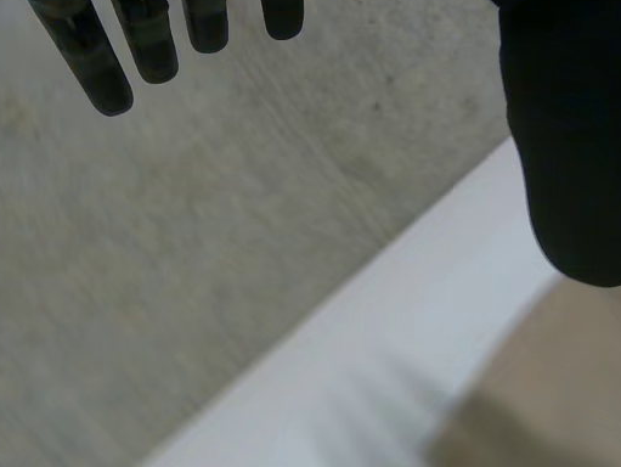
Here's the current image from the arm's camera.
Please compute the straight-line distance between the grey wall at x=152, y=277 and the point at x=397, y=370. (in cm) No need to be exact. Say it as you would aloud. thirty-two centimetres
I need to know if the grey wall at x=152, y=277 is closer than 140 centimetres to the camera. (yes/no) yes
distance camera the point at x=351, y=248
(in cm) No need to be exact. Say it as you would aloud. sixty-three centimetres
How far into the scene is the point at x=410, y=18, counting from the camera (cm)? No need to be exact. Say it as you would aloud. sixty-two centimetres
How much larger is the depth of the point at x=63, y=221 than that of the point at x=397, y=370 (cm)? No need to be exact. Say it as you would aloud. fourteen centimetres
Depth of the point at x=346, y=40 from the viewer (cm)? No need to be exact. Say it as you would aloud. sixty centimetres
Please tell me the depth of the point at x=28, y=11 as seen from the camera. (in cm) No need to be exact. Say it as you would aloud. fifty-one centimetres
